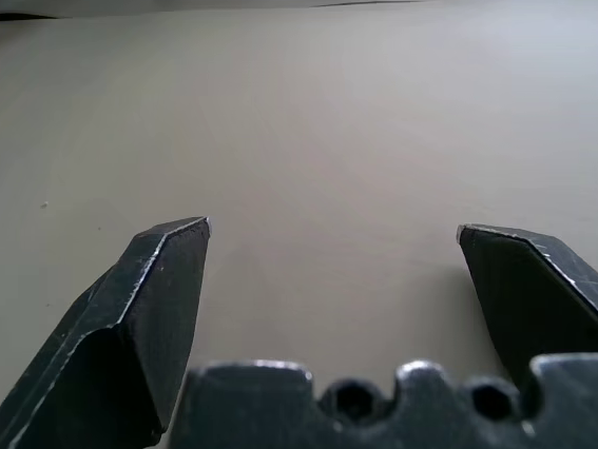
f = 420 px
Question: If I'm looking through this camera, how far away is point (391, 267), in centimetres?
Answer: 10.8 cm

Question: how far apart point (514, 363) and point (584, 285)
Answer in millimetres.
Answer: 23 mm

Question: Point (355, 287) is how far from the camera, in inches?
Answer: 4.2 in

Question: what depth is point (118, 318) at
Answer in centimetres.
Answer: 5.8 cm

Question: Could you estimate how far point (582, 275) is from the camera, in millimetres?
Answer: 66 mm

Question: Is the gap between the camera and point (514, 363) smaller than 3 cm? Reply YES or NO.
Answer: NO

